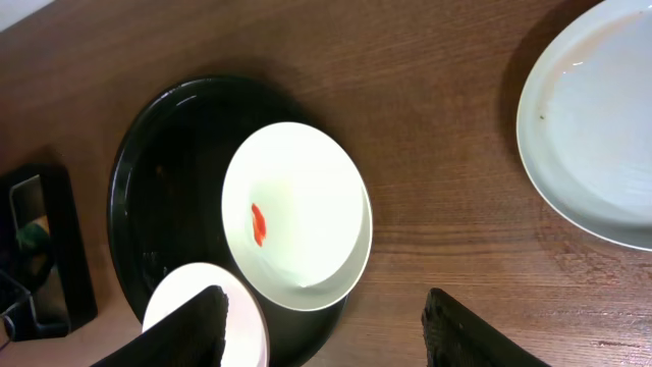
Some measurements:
* **TCP aim correction toward the round white shallow plate at [585, 106]:** right: 20.4 centimeters and up: 1.9 centimeters
* **range to the round white shallow plate at [585, 106]:** 25.6 centimeters
